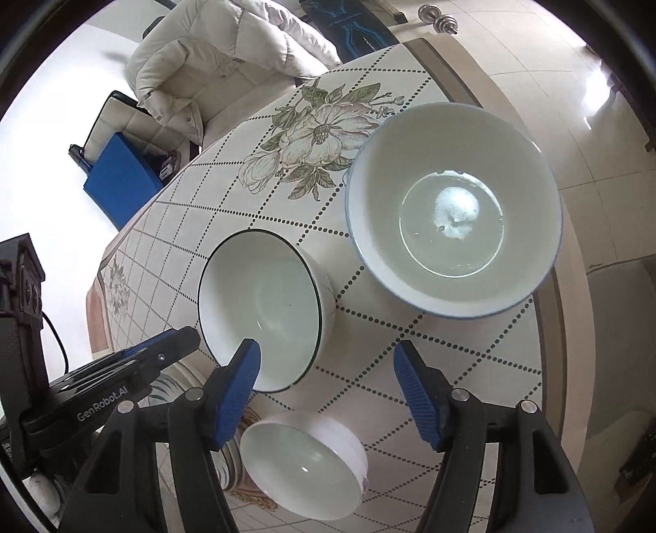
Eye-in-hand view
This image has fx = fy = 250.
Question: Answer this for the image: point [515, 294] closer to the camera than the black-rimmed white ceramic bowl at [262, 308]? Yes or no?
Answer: Yes

